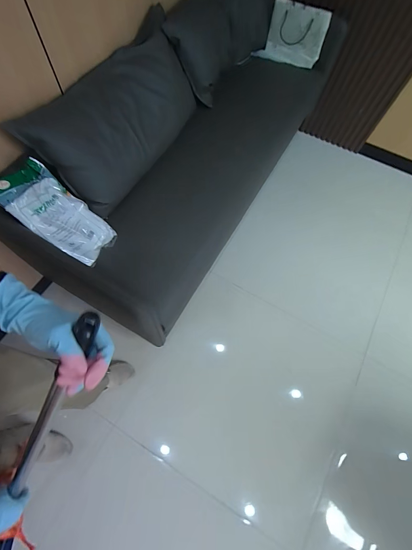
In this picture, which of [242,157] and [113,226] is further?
[242,157]

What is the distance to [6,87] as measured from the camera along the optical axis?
30.86 inches

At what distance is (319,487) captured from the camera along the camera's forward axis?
110.6cm

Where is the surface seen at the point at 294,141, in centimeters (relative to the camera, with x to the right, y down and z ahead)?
(60.3, -93.6, 192.7)

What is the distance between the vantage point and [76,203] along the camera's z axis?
846 millimetres

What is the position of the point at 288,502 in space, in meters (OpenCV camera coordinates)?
(0.320, 0.907, 1.092)

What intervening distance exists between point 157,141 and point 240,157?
15.76 inches

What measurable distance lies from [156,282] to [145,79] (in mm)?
732

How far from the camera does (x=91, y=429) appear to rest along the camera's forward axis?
1.091 meters

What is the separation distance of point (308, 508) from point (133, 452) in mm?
723

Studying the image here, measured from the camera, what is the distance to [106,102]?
0.897 meters

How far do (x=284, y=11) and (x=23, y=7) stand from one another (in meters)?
1.201

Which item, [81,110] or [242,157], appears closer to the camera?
[81,110]

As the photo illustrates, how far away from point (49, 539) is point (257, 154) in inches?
71.55

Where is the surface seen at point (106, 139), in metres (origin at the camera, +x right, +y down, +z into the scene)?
(-0.346, -0.464, 0.904)

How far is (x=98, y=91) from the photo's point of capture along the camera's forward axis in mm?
906

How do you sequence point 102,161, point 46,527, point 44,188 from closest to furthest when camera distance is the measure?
point 44,188 → point 102,161 → point 46,527

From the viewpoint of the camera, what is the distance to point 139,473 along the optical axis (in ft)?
3.782

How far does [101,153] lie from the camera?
2.906 ft

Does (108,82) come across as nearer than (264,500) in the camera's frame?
Yes

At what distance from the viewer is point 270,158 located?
137.2cm

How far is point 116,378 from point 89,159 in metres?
0.833

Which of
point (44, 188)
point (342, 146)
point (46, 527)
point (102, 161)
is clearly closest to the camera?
point (44, 188)
